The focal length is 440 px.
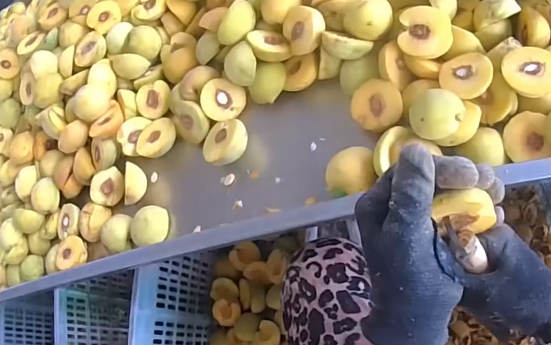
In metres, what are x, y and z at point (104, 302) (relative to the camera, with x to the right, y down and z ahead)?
(-0.439, 0.298, 1.001)

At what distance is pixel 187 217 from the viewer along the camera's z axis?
0.638 m

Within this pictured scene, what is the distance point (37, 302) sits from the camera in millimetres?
1127

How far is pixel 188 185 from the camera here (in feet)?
2.144

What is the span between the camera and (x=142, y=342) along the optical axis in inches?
28.87

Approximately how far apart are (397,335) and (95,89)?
0.599 metres

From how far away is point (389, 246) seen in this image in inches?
10.65

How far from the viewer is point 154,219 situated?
60.2 cm

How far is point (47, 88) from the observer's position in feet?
2.258

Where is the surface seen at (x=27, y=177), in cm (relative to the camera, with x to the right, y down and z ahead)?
(-45.7, -1.6, 71.2)

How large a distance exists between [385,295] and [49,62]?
0.715 meters

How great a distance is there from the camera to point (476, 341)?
0.681m

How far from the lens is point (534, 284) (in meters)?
0.266

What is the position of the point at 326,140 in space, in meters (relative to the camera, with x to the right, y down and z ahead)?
(0.063, -0.041, 0.549)
